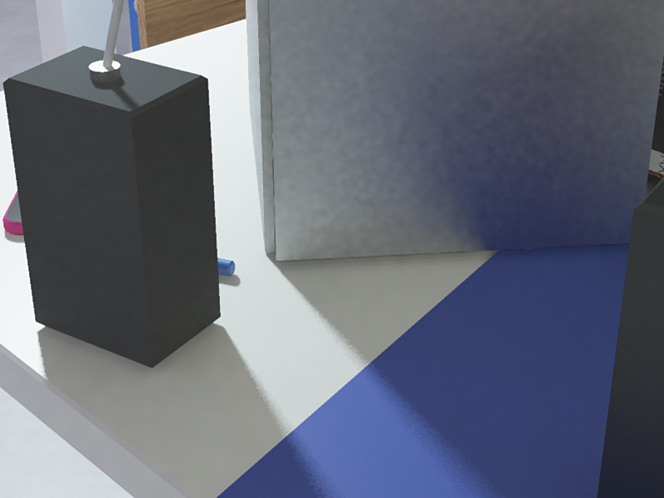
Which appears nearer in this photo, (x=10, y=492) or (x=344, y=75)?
(x=344, y=75)

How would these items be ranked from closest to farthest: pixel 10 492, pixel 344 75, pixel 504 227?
pixel 344 75
pixel 504 227
pixel 10 492

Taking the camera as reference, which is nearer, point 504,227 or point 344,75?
point 344,75

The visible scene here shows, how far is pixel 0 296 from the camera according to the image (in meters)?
0.66

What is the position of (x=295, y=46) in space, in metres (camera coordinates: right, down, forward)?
(-0.018, -0.099, 0.626)

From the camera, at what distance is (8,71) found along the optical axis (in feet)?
9.71

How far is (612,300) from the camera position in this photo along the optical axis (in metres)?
0.65

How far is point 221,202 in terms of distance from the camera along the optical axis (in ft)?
2.47

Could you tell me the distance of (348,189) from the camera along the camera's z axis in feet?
2.19

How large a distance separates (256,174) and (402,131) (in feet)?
0.51

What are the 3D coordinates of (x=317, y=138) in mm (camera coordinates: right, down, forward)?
(-7, -56, 651)

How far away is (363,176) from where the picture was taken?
664mm

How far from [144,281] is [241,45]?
1.447 feet

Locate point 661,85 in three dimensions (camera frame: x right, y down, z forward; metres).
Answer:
(0.187, -0.093, 0.727)

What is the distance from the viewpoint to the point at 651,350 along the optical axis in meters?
0.44

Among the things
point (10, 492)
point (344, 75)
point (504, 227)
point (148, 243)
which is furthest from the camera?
point (10, 492)

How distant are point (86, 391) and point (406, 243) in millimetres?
194

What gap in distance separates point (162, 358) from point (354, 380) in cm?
9.1

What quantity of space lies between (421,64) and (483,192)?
82mm

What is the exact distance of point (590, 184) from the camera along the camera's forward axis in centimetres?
68.0

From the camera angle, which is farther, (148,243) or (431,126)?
(431,126)

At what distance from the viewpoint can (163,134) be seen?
1.830 ft

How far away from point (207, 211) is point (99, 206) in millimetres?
55
